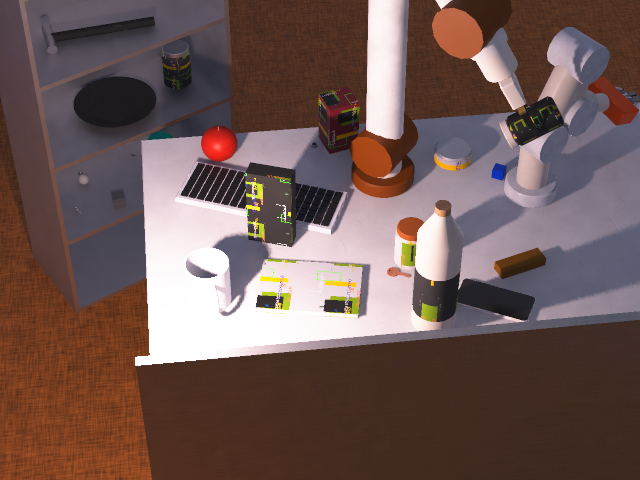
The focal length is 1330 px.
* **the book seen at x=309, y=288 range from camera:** 273 cm
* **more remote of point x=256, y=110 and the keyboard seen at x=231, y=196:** point x=256, y=110
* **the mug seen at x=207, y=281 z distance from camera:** 262 cm
